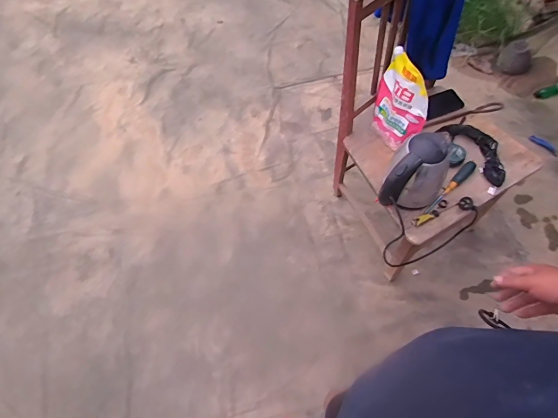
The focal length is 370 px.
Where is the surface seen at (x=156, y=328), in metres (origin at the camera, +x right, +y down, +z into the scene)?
(-0.457, 0.447, 1.361)

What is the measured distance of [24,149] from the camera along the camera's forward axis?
170.3 cm

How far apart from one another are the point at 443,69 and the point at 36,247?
5.427 ft

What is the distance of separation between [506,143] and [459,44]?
0.96m

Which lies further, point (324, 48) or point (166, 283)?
point (324, 48)

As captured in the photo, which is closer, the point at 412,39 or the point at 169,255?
the point at 412,39

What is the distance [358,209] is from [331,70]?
76.8 centimetres

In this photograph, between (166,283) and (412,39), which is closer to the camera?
(412,39)

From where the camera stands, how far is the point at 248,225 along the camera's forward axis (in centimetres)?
152.0

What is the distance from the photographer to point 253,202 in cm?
155.7

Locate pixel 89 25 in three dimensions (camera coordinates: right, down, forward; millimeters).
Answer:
(-1089, -1059, 2099)

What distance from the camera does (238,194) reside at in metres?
1.59

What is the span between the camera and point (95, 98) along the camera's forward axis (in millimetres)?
1891

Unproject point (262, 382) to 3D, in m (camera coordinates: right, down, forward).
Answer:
(-0.057, 0.612, 1.288)

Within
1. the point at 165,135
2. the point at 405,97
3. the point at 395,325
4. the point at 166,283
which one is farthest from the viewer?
the point at 165,135

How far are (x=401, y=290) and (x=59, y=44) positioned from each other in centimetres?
219.0

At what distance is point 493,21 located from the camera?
65.49 inches

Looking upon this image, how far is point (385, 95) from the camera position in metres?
1.03

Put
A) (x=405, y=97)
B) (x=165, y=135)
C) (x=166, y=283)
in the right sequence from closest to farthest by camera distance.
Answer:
(x=405, y=97) < (x=166, y=283) < (x=165, y=135)

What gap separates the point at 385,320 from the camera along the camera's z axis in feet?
4.24

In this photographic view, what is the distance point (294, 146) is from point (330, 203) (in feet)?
1.16

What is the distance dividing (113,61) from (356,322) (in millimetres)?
1796

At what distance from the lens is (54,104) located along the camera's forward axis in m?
1.88
